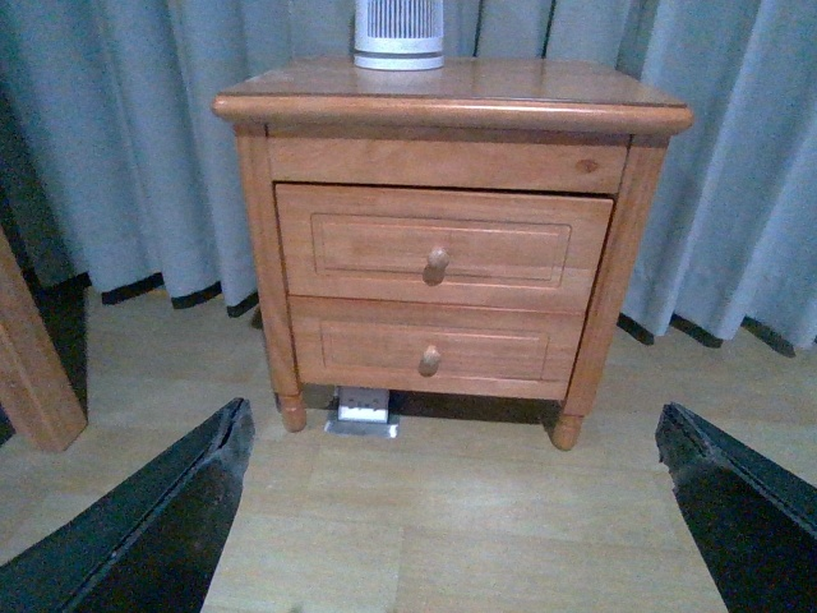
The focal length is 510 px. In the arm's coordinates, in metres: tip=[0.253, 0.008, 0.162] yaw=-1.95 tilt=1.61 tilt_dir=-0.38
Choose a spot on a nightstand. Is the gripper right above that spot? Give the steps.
Nightstand: pixel (452, 107)
Going straight down, the gripper lands: below the image
Error right in the image ≈ 0.033 m
Error up in the image ≈ 0.417 m
Image right, in the arm's axes = (cos(yaw), sin(yaw)) = (cos(-1.95), sin(-1.95)) = (-0.370, -0.929)
Image up, in the arm's axes = (-sin(yaw), cos(yaw)) = (0.929, -0.370)
Move = error right · image right + error up · image up = 0.033 · (-0.370, -0.929) + 0.417 · (0.929, -0.370) = (0.375, -0.185) m
Target = tip + move = (0.253, 0.008) + (0.375, -0.185) = (0.628, -0.177) m
Distance to move = √(0.375² + (-0.185)²) = 0.418 m
Lined up (within 0.02 m)? 0.418 ≥ 0.02, so no
